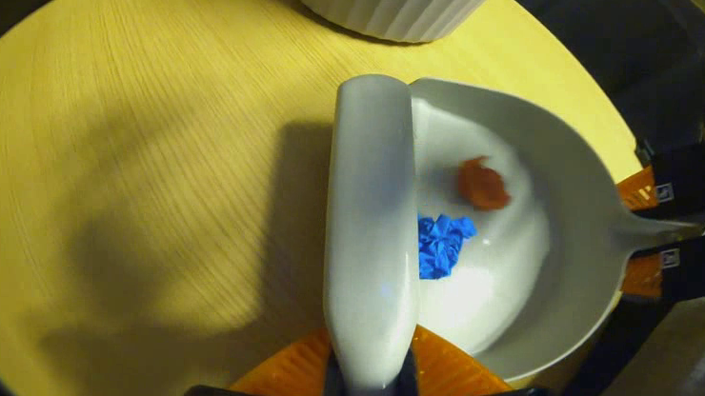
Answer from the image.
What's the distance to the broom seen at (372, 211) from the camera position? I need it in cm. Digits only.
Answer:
11.7
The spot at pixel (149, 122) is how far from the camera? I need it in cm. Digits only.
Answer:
17.5
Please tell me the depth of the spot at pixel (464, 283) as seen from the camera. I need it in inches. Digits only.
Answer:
7.5
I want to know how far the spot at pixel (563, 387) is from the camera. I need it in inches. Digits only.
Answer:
8.0
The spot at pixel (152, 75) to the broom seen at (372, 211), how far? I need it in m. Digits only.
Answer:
0.208
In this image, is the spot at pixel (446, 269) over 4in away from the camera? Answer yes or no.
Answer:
yes
